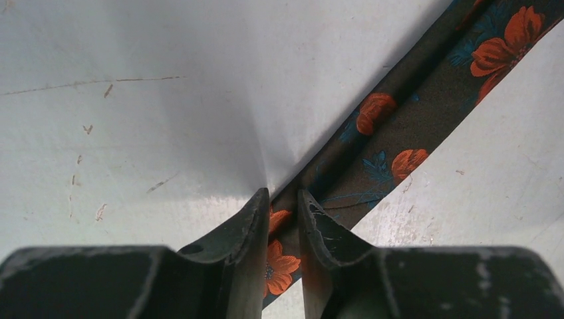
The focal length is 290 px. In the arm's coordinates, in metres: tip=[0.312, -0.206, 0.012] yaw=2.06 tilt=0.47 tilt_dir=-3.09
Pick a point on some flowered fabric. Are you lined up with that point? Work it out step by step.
Flowered fabric: pixel (484, 33)
Where the gripper would land: (277, 189)
Offset right in the image ≈ 0.093 m
Offset up in the image ≈ 0.076 m
Image right, in the arm's axes = (cos(yaw), sin(yaw)) = (cos(2.06), sin(2.06)) = (-0.470, 0.883)
Image up, in the arm's axes = (-sin(yaw), cos(yaw)) = (-0.883, -0.470)
Move = offset right · image right + offset up · image up = 0.093 · (-0.470, 0.883) + 0.076 · (-0.883, -0.470) = (-0.111, 0.046) m
Goal = tip + move = (0.312, -0.206) + (-0.111, 0.046) = (0.201, -0.160) m
Distance to move = √((-0.111)² + 0.046²) = 0.120 m
Lined up (within 0.02 m)? 0.120 ≥ 0.02, so no
